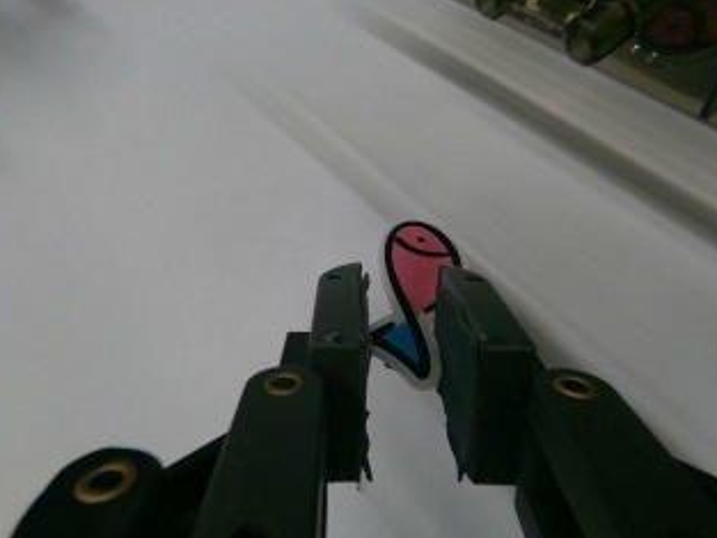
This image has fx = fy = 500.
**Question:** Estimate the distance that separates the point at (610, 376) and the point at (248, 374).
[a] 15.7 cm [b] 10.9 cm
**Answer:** [b] 10.9 cm

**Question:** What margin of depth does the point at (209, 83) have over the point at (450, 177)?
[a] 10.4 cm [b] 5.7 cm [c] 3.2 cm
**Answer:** [b] 5.7 cm

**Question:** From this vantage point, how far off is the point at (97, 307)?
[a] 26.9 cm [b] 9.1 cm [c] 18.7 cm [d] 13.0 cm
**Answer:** [c] 18.7 cm

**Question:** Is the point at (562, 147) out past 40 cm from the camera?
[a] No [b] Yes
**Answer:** [a] No

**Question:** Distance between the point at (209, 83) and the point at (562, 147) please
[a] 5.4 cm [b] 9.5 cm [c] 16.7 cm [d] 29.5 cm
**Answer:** [c] 16.7 cm

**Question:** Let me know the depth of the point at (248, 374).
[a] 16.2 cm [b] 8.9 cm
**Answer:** [a] 16.2 cm

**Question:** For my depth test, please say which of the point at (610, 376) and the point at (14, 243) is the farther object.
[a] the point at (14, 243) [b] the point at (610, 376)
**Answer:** [a] the point at (14, 243)

